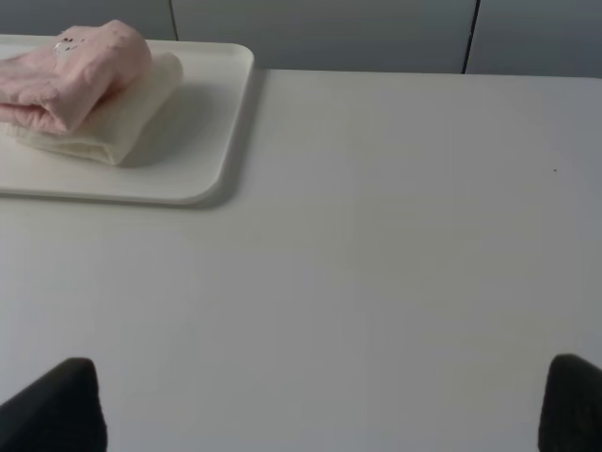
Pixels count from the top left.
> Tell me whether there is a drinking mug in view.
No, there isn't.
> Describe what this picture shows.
A mostly empty pale tabletop is seen between two dark gripper tips, with folded pink and cream cloths on a white tray at the upper left.
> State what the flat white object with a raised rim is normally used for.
Holding or carrying items
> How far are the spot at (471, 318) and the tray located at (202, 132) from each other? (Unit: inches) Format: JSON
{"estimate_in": 12.5}
